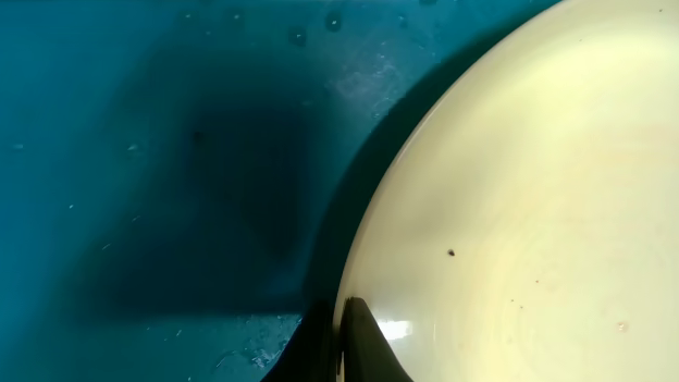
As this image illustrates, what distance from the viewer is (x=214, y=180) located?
9.0cm

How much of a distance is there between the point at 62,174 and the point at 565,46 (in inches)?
5.17

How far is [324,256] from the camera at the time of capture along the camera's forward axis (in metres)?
0.098

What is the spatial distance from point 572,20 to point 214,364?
135mm

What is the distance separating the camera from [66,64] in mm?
80

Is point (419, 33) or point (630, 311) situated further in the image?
point (630, 311)

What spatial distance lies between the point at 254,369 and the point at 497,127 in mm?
97

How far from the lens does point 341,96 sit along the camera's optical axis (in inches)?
3.56

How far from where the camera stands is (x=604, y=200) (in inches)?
4.16

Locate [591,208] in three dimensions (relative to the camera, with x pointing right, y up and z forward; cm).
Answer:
(7.6, -0.5, 10.5)

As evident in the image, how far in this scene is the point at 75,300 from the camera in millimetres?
91

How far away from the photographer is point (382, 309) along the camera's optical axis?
100 mm

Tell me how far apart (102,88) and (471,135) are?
0.092m

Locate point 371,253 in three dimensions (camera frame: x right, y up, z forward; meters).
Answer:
(0.009, -0.017, 0.096)

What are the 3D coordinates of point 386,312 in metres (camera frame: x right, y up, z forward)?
(0.013, -0.035, 0.100)

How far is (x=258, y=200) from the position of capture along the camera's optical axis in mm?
93

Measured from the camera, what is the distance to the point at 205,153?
88 mm

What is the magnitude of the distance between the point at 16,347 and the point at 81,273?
2.6 centimetres

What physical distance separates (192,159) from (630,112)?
0.121m

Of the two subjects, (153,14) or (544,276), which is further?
(544,276)

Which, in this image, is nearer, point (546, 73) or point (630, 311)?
point (546, 73)
